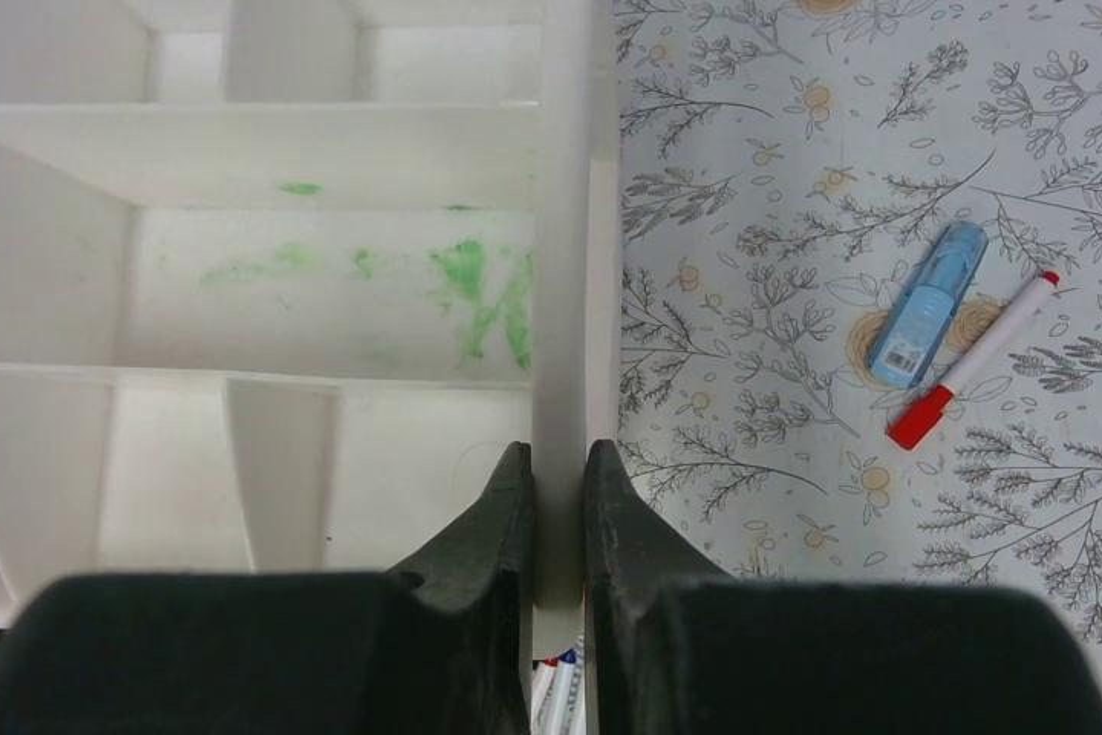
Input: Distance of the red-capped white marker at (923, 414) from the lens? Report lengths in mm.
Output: 315
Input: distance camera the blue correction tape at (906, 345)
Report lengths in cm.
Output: 31.7
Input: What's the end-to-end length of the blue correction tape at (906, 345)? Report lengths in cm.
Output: 8.5
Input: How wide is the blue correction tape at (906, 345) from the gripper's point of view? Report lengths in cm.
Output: 2.4
